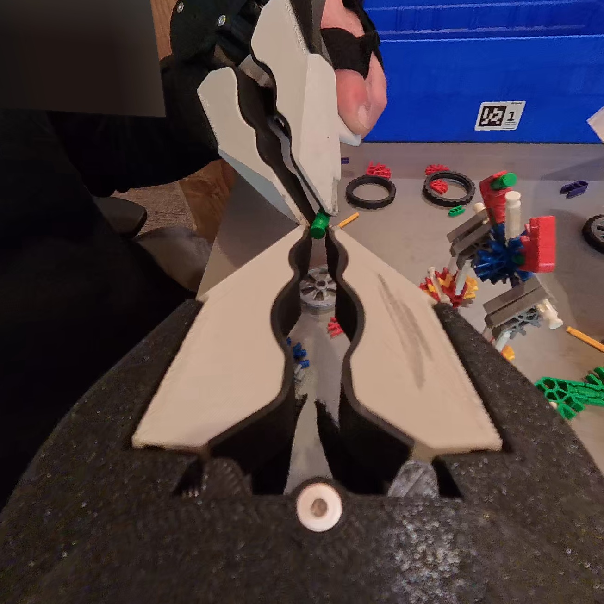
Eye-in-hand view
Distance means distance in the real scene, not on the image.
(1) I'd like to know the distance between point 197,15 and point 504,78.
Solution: Approximately 10.8 in.
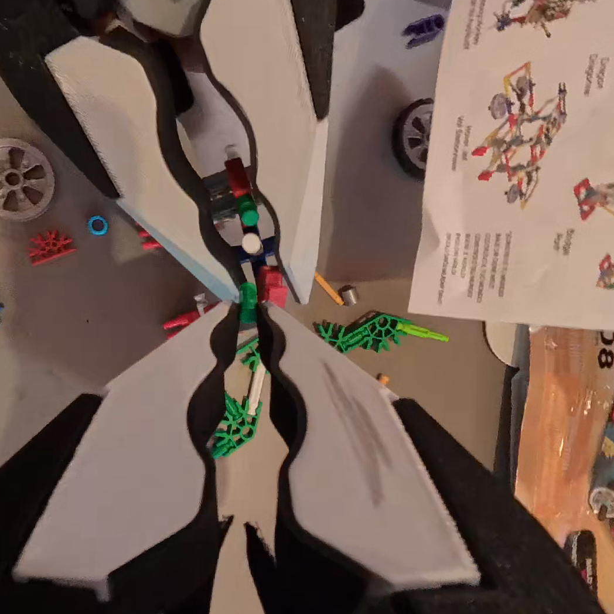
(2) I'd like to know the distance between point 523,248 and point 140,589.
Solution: Approximately 7.3 in.
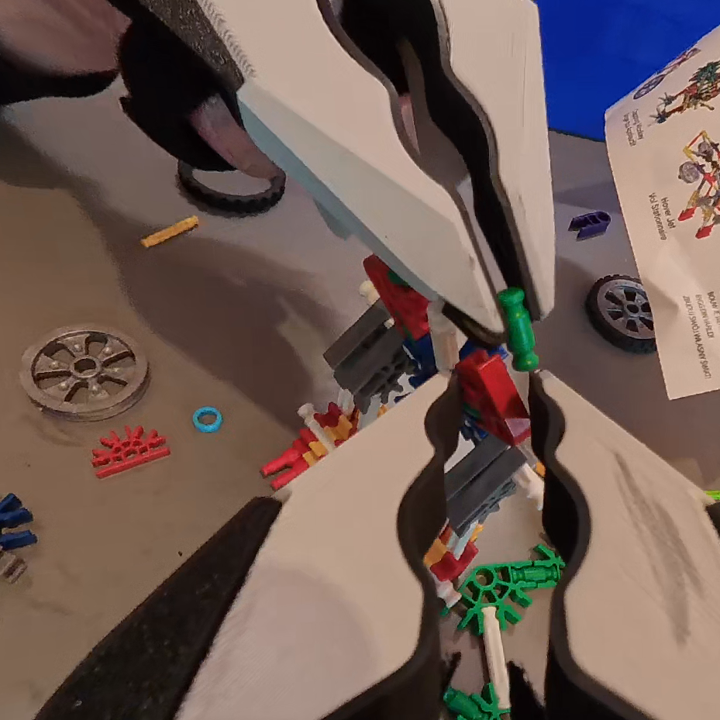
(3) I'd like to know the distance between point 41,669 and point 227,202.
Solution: Approximately 7.7 in.
